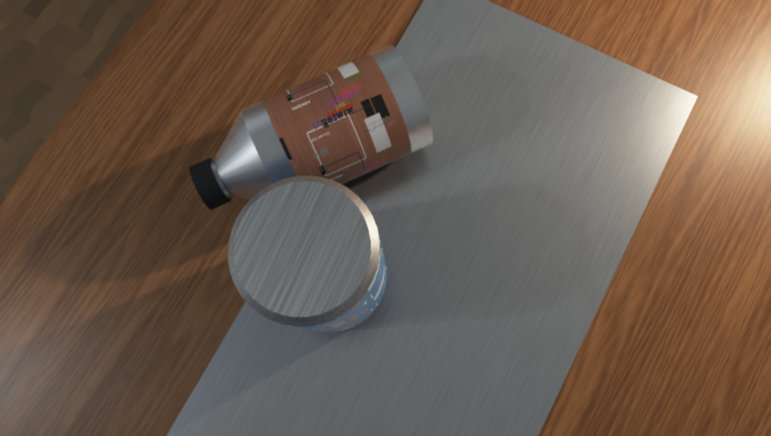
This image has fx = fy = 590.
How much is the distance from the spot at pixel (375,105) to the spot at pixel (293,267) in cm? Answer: 11.6
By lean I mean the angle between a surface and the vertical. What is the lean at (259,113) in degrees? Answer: 60
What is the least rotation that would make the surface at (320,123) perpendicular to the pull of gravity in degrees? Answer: 12
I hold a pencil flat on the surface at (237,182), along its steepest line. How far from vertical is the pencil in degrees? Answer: 39
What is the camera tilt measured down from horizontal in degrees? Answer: 77
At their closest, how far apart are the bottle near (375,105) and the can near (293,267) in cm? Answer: 0.9
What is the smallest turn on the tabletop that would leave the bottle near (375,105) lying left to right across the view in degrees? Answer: 25
